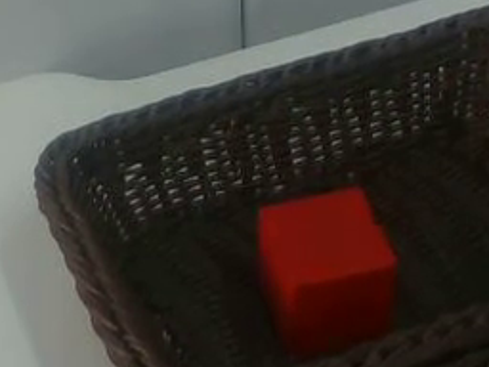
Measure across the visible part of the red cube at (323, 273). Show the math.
True span ≈ 5.9 cm
Edge pixels: (264, 286), (395, 258)
Span in the image = √((395 − 264)² + (286 − 258)²) = 134 px
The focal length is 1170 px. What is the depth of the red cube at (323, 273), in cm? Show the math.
Distance from the camera = focal length × true span ÷ span in the image = 1170 × 5.9 ÷ 134 = 51.5 cm
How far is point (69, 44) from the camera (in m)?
0.70
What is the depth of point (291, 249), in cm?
51.3
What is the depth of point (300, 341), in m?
0.53
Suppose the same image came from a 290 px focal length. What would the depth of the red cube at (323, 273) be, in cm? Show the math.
Distance from the camera = focal length × true span ÷ span in the image = 290 × 5.9 ÷ 134 = 12.8 cm
